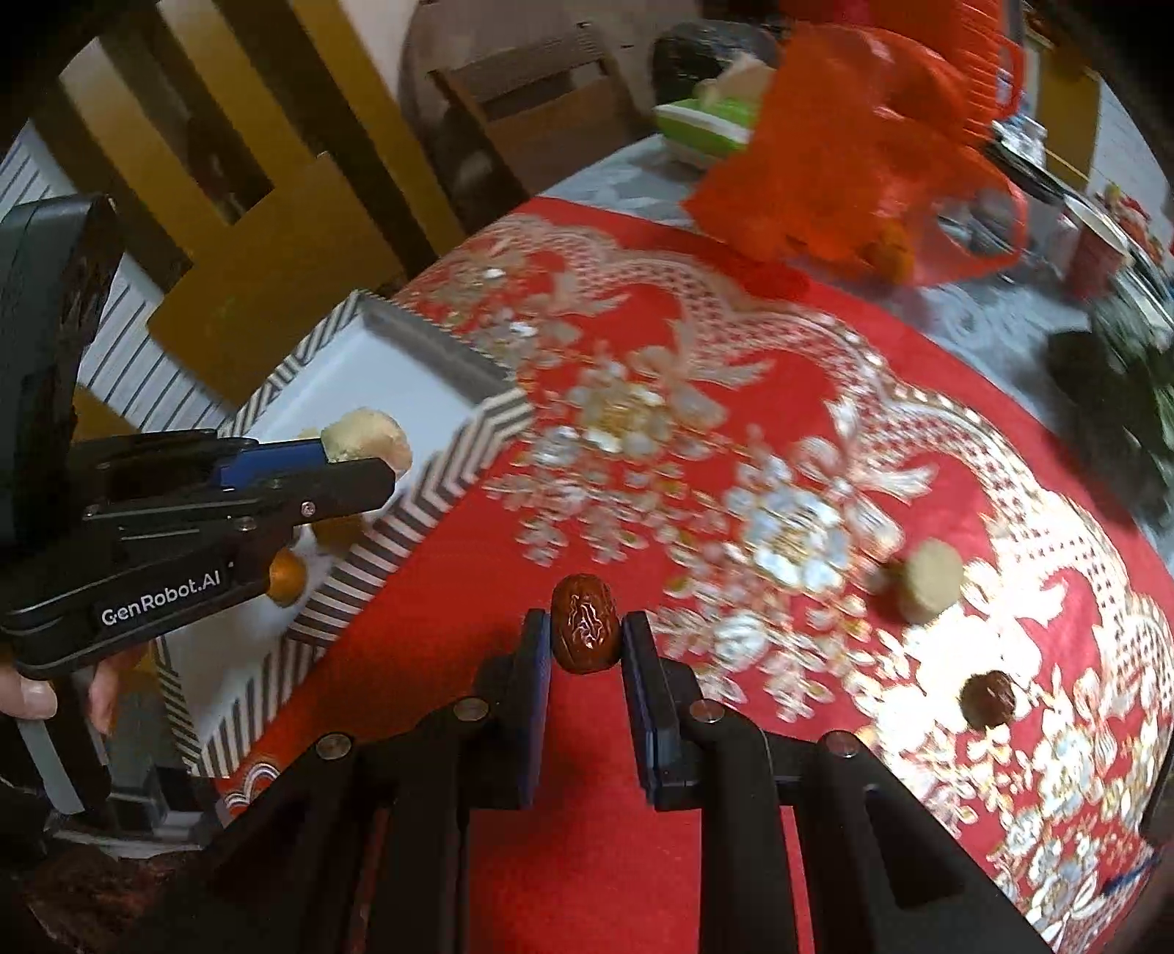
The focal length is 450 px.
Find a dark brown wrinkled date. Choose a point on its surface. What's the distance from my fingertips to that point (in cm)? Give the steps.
Where the fingertips would meet: pixel (583, 630), depth ≈ 12.9 cm
Dark brown wrinkled date: pixel (585, 624), depth ≈ 11.2 cm
Ahead = object depth - fingertip depth = 11.2 - 12.9 = -1.7 cm
Right of the fingertips ≈ 0.0 cm
Down from the fingertips ≈ -0.6 cm
Total distance = √(ahead² + right² + down²) = √((-1.7)² + 0.0² + (-0.6)²) = 1.8 cm
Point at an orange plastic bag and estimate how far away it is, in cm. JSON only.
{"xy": [845, 173], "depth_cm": 14.8}
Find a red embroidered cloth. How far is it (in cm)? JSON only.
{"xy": [743, 439], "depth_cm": 20.9}
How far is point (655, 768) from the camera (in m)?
0.069
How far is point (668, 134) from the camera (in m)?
0.331
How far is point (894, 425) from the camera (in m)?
0.189
